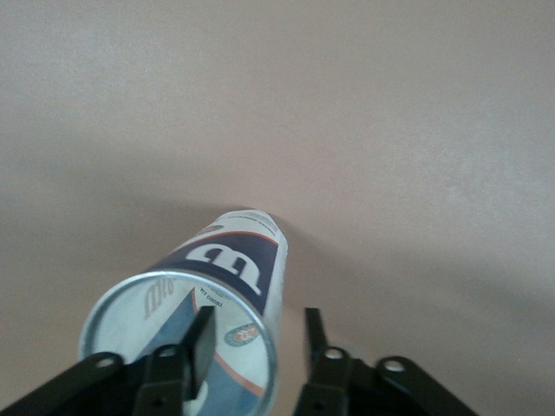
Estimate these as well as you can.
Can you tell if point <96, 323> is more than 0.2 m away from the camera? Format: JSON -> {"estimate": false}
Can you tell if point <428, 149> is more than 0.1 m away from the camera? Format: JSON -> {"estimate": true}
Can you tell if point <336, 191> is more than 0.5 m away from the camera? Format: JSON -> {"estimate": false}
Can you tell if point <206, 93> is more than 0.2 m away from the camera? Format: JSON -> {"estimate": true}
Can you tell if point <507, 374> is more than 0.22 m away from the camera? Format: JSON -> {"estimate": true}
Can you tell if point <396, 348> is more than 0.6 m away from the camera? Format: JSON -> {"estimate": false}
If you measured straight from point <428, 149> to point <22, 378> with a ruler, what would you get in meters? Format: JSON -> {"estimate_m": 0.482}
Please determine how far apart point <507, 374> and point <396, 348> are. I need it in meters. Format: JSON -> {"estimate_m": 0.115}
